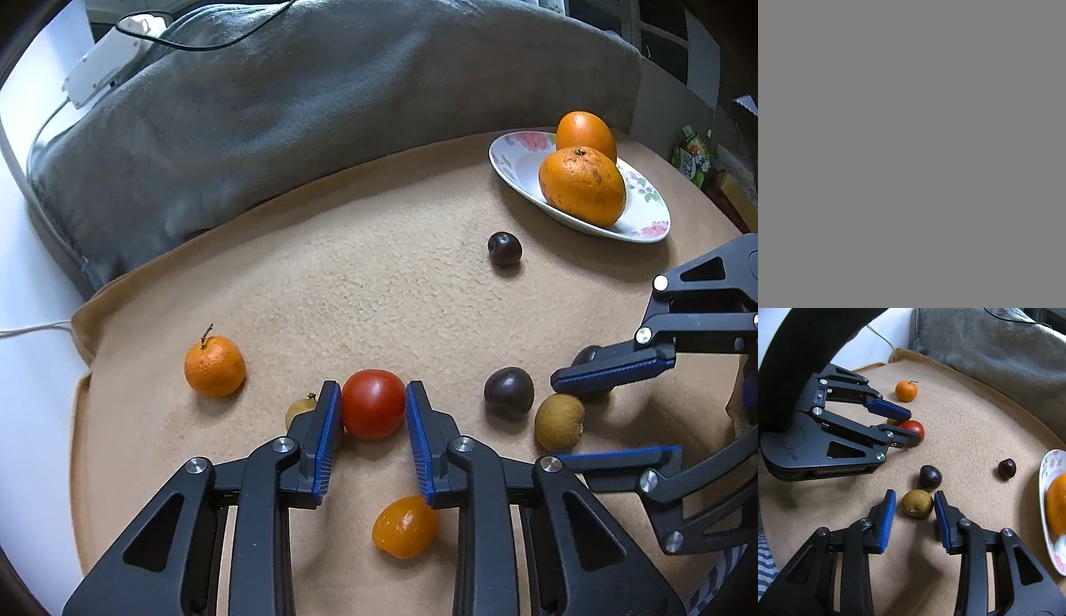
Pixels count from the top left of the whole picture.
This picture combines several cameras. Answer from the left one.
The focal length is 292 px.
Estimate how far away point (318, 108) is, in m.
0.178
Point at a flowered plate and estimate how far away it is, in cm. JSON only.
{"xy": [512, 156], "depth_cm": 21.6}
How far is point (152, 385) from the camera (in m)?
0.161
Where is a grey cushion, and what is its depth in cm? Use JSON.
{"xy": [308, 119], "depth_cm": 18.1}
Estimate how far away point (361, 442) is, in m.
0.127
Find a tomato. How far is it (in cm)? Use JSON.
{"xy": [373, 404], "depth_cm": 11.4}
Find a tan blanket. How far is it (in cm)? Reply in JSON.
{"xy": [379, 286], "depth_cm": 17.8}
